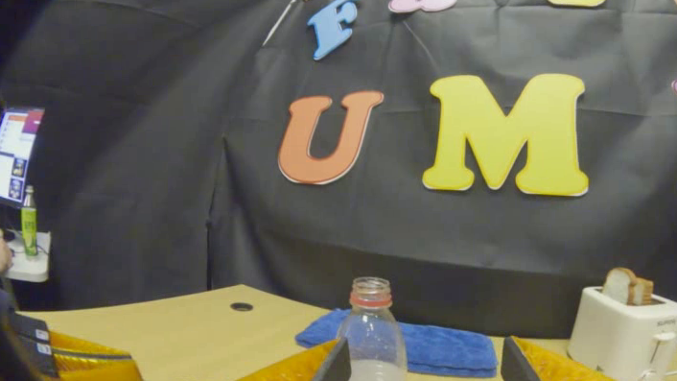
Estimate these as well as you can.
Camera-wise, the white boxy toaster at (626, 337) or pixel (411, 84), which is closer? the white boxy toaster at (626, 337)
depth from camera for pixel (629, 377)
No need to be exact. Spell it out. nineteen centimetres
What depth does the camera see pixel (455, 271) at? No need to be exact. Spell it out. fifty-nine centimetres
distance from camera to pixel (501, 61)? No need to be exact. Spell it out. sixty-one centimetres
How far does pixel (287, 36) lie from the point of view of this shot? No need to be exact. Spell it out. one hundred twenty-six centimetres
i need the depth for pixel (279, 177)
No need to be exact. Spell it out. ninety-seven centimetres
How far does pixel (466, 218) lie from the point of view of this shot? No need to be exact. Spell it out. sixty centimetres
